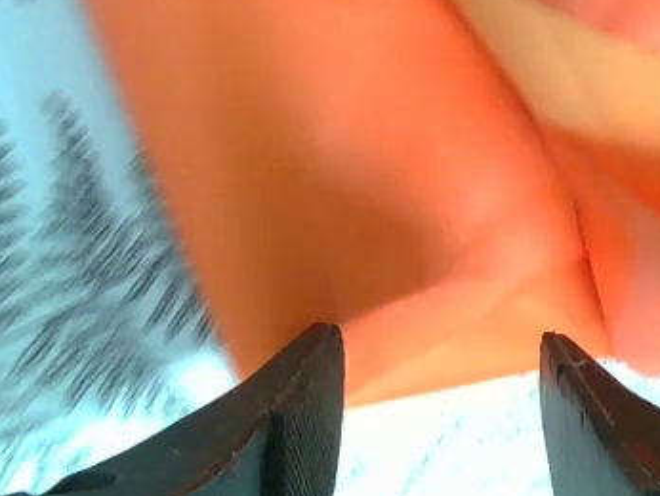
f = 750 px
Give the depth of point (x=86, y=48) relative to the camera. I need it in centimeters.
13.3 centimeters.

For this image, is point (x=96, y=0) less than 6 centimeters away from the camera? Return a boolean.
False

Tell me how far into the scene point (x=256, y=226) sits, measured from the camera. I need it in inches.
6.0 inches.

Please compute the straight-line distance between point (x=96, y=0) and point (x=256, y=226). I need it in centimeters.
5.0 centimeters.

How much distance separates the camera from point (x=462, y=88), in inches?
6.4 inches.

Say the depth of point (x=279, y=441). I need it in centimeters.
9.6 centimeters.

